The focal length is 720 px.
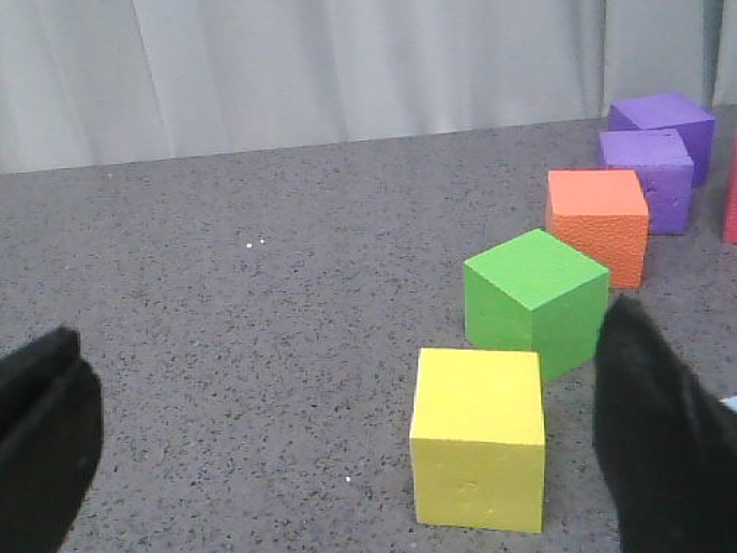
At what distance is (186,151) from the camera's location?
29.31 inches

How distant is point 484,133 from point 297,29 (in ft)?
0.695

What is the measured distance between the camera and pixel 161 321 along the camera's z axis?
0.522 m

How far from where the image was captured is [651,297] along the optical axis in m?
0.487

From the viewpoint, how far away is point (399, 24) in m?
0.671

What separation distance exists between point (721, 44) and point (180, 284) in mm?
545

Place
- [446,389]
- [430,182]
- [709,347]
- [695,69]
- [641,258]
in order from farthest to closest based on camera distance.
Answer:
[695,69], [430,182], [641,258], [709,347], [446,389]

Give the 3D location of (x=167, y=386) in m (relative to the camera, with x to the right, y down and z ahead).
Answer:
(-0.129, 0.070, 0.465)

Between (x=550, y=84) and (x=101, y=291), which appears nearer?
(x=101, y=291)

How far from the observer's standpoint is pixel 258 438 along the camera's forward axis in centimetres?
42.2

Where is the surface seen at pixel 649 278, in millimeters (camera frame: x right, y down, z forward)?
(196, 1, 503)

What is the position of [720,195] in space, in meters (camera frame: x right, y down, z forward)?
(0.283, -0.066, 0.580)

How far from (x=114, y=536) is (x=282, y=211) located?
0.321 m

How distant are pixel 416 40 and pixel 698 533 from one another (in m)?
0.651

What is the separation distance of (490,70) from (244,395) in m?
0.417

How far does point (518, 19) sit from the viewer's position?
2.184 feet

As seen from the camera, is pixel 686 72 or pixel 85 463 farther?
pixel 686 72

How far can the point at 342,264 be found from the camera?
1.830ft

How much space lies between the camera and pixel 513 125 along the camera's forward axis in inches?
28.64

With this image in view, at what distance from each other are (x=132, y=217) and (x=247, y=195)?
10.6 cm

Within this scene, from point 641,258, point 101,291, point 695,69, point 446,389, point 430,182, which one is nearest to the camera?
point 446,389

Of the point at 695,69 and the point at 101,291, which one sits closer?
the point at 101,291

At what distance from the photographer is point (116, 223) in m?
0.646
